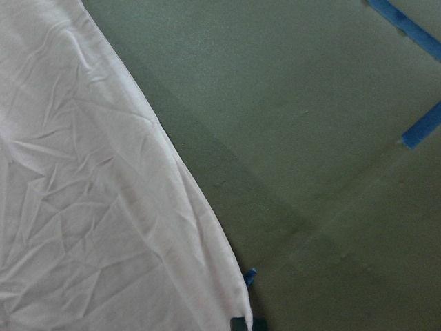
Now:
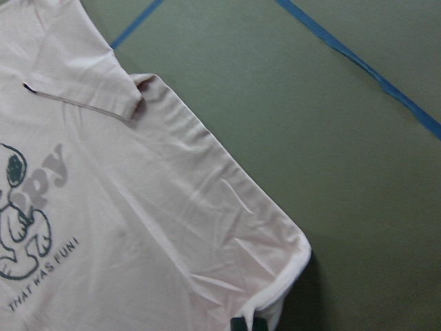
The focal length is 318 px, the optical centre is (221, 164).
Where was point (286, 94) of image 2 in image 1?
out of view
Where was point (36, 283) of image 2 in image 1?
out of view
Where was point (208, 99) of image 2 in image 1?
out of view
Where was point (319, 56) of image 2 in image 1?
out of view
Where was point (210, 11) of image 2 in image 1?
out of view
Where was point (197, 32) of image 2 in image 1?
out of view
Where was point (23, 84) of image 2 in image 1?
out of view
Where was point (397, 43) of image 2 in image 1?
out of view
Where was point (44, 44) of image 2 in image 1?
out of view
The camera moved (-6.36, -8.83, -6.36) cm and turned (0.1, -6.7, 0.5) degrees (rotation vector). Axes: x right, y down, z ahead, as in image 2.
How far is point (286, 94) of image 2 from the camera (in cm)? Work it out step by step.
In image 1: out of view, so can't triangulate
Estimated depth ≈ 31.2 cm
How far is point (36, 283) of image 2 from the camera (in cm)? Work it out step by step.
In image 1: out of view, so can't triangulate
Estimated depth ≈ 34.6 cm
